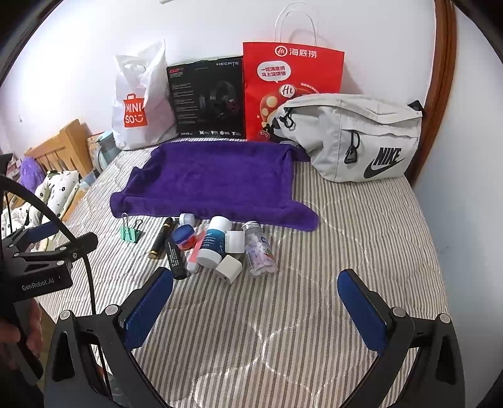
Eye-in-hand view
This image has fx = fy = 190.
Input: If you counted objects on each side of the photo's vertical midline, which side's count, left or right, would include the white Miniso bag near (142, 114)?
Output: left
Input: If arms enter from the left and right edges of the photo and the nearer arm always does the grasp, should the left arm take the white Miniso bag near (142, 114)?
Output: yes
